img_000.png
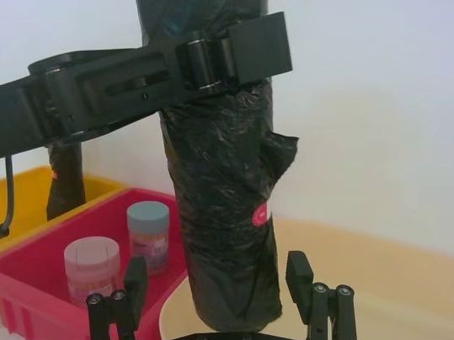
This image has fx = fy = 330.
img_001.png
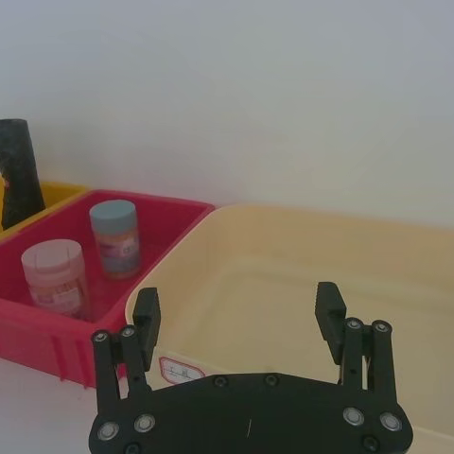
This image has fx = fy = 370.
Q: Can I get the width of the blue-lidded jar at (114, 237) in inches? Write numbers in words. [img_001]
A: two inches
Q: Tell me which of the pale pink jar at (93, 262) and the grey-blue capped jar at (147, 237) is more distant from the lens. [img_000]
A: the grey-blue capped jar
